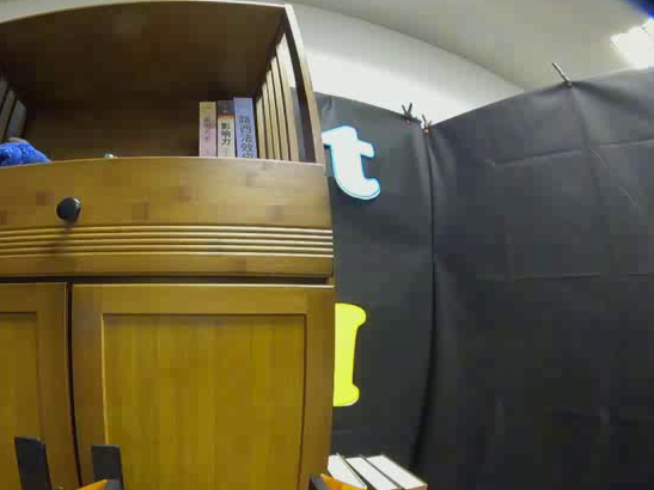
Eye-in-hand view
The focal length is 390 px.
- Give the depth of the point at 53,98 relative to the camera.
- The point at 53,98 sits about 694 mm away.
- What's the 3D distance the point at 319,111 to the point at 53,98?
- 828 mm or so.
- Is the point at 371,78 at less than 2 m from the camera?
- yes
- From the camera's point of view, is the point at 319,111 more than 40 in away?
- yes
